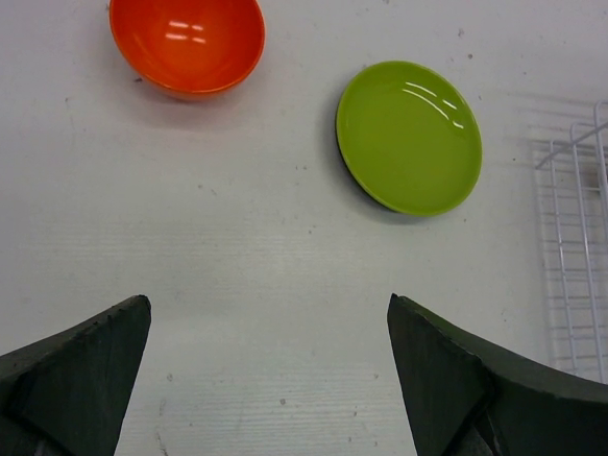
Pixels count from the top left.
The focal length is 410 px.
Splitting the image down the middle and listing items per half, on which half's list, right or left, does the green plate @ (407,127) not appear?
left

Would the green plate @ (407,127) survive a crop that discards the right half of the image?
no

